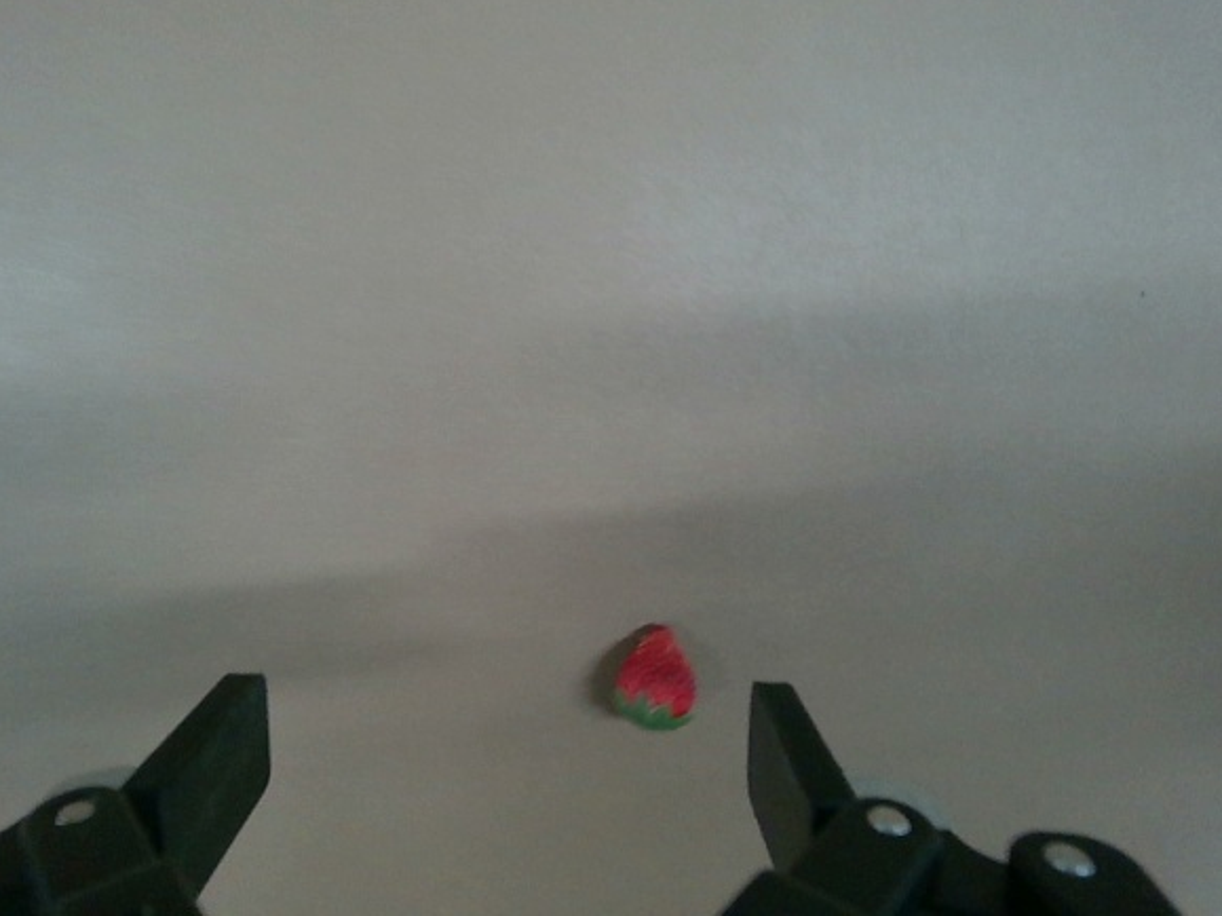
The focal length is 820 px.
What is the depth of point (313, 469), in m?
0.291
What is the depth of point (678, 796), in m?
0.331
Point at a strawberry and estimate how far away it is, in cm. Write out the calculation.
Position in the image: (655, 682)
Edge pixels: (655, 625), (655, 729)
Size in pixels = 729 - 625 = 104 px
Physical size ~ 3.8 cm
Distance = focal length * physical size / size in pixels = 820 * 3.8 / 104 = 30.0 cm
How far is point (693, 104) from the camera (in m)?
0.299
